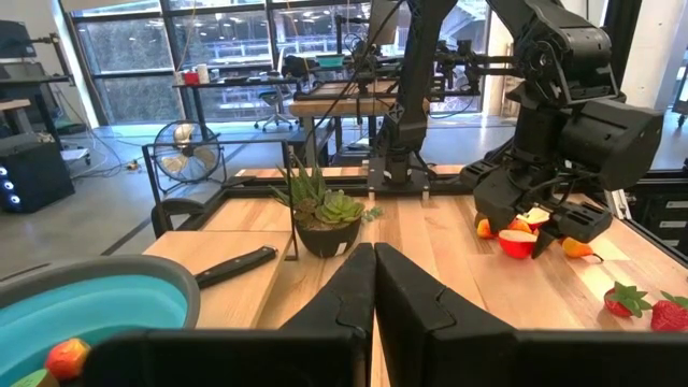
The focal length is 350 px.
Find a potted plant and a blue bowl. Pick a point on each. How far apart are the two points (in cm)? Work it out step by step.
Potted plant: pixel (330, 214), depth: about 50.3 cm
Blue bowl: pixel (87, 300), depth: about 29.8 cm
Difference in the image plane: about 21.2 cm
Depth difference = 50.3 - 29.8 = 20.5 cm
Total distance = sqrt(difference in the image plane^2 + depth difference^2) = sqrt(21.2^2 + 20.5^2) = 29.5 cm
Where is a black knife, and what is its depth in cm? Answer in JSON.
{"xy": [242, 263], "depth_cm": 41.7}
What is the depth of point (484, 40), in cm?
370.7
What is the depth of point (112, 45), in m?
4.077
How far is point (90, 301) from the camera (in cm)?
29.9
